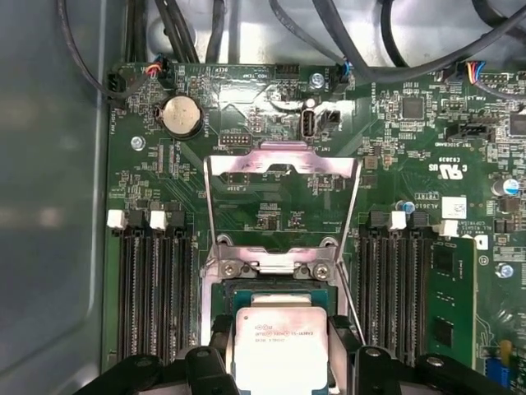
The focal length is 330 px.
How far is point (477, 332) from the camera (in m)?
0.170
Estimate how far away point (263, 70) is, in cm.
17.4
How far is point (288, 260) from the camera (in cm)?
16.7
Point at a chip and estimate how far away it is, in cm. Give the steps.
Pixel: (412, 104)
Edge pixels: (402, 108), (423, 108)
Apparent span = 423 − 402 = 21 px
Physical span ≈ 1.1 cm
Distance from the camera = focal length × physical span / apparent span = 330 × 1.1 / 21 = 17.3 cm
